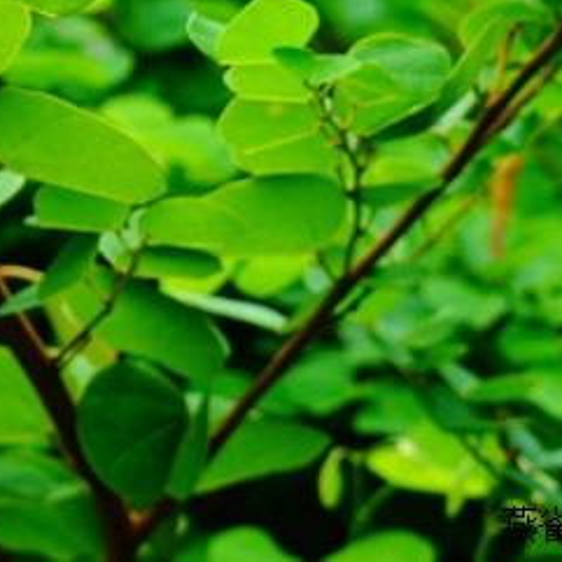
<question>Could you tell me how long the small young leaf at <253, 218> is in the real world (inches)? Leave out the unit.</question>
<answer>1.7</answer>
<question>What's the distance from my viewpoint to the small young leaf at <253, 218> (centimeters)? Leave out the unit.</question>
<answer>53.2</answer>
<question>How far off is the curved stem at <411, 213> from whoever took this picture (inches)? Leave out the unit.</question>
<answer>21.4</answer>
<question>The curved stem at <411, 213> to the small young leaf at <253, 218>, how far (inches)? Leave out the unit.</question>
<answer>1.5</answer>
